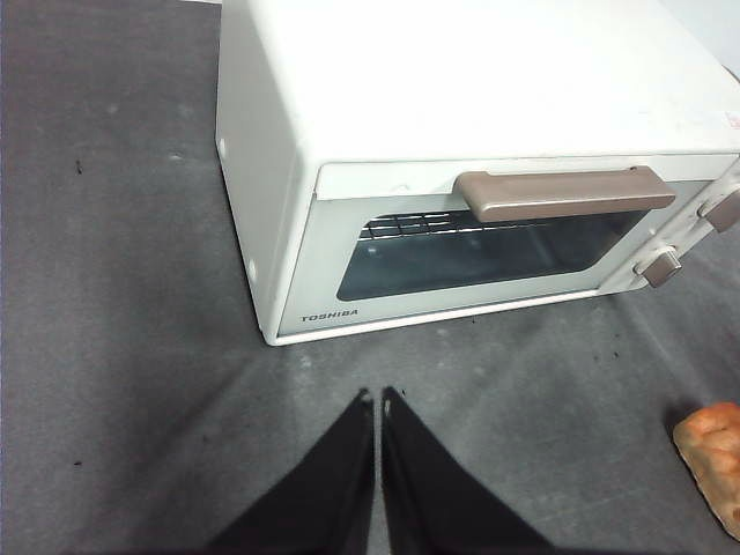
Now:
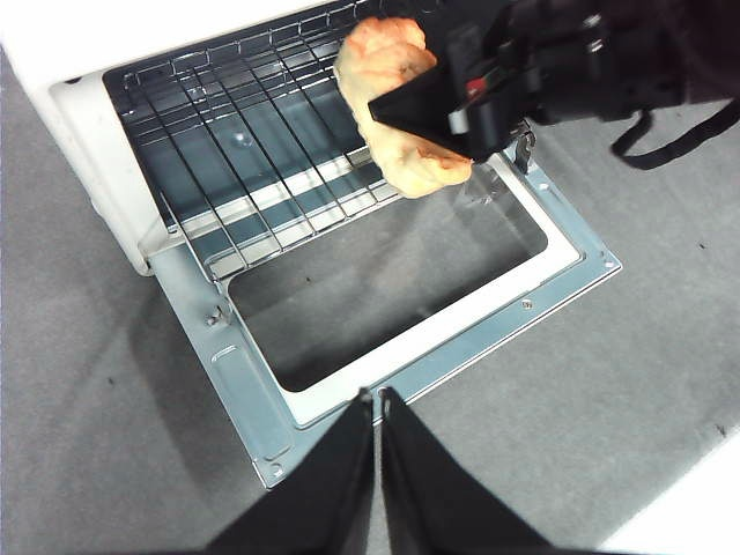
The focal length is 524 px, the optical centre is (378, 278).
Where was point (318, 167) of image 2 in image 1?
[440, 291]
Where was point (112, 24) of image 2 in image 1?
[380, 133]
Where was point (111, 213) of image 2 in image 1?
[284, 280]
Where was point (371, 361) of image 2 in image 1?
hidden
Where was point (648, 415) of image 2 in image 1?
out of view
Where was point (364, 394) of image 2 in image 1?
on the gripper
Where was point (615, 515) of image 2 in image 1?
out of view
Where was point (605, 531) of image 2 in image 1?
out of view
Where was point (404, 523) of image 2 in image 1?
on the gripper
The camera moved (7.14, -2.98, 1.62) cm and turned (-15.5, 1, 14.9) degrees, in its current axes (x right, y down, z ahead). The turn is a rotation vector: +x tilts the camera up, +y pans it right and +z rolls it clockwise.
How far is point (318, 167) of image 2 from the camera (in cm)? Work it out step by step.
Same point in image 1: (440, 291)
Lens distortion: small
Without the rotation = (440, 291) rotated by (15.5, -1, -14.9) degrees = (415, 132)
Shift in x = 415 - 318 = 97 px
Pixels from centre = 415 - 378 = 37 px
Depth = (focal length * move right - pixels from centre * move ahead) / shift = (524 * 7.14 - 37 * 1.62) / 97 = (3741.36 - 59.94) / 97 = 3681.42 / 97 = 38.0 cm
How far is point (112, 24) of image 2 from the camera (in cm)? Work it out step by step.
Same point in image 1: (380, 133)
Lens distortion: small
Without the rotation = (380, 133) rotated by (15.5, -1, -14.9) degrees = (309, -28)
Shift in x = 309 - 112 = 197 px
Pixels from centre = 309 - 378 = -69 px
Depth = (focal length * move right - pixels from centre * move ahead) / shift = (524 * 7.14 - (-69) * 1.62) / 197 = (3741.36 - (-111.78)) / 197 = 3853.14 / 197 = 19.6 cm
